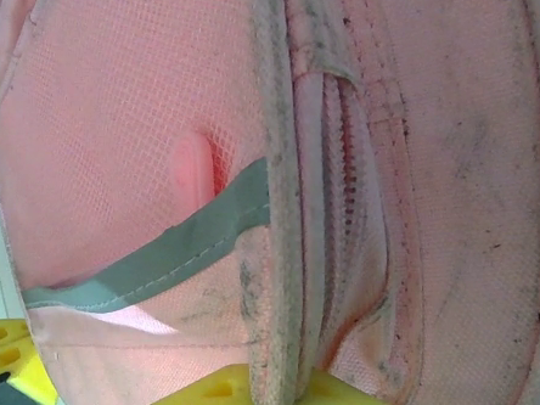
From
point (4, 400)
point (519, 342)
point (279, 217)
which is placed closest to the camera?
point (279, 217)

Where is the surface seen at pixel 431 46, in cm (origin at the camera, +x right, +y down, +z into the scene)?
(3.6, -3.4, 10.7)

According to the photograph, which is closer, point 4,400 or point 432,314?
point 432,314

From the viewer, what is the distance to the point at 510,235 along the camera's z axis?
3.99 inches

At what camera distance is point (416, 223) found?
110 mm

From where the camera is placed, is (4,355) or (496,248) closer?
(496,248)

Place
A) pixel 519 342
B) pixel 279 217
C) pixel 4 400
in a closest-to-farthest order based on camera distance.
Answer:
pixel 279 217, pixel 519 342, pixel 4 400

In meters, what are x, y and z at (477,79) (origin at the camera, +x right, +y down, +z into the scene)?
(0.044, -0.026, 0.103)

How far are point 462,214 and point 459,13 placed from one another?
0.142 ft

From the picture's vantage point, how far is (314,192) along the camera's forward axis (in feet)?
0.237

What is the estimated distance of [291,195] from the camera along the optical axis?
0.228 feet

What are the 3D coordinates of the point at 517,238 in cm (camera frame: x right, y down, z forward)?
(5.2, 0.8, 10.0)

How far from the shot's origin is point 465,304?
10.6cm

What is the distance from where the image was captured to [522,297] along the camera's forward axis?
10.0cm

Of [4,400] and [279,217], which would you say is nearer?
[279,217]

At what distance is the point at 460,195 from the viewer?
0.106 m

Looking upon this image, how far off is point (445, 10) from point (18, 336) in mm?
244

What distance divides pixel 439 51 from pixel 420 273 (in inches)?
1.96

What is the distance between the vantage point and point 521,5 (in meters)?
0.097

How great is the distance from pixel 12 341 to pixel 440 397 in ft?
0.718

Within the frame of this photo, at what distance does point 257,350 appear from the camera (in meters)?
0.073
